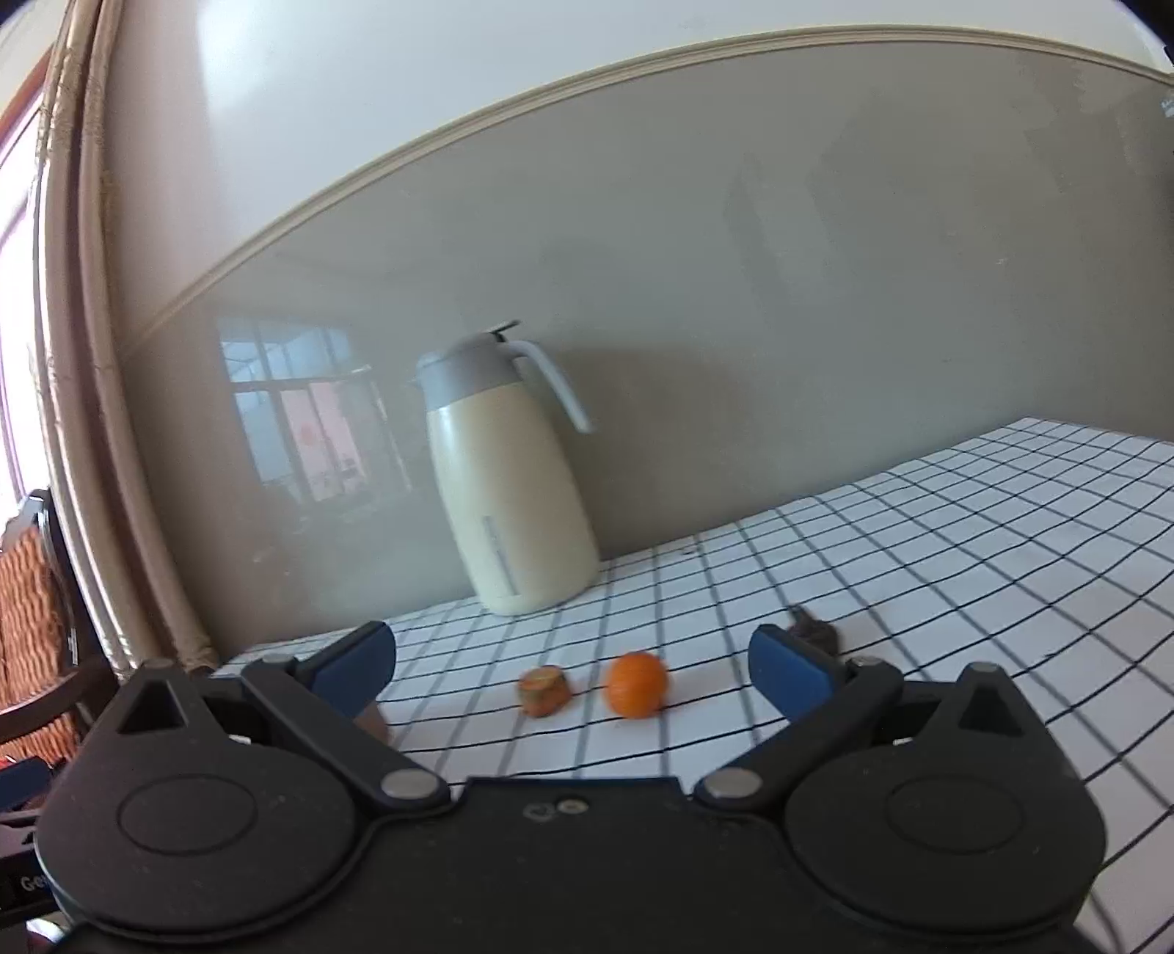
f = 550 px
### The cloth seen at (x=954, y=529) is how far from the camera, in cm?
34.9 cm

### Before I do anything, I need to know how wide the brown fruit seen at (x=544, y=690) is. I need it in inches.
1.3 in

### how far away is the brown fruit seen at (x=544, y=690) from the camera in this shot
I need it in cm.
32.1 cm

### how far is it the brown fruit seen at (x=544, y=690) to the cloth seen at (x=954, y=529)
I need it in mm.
326 mm

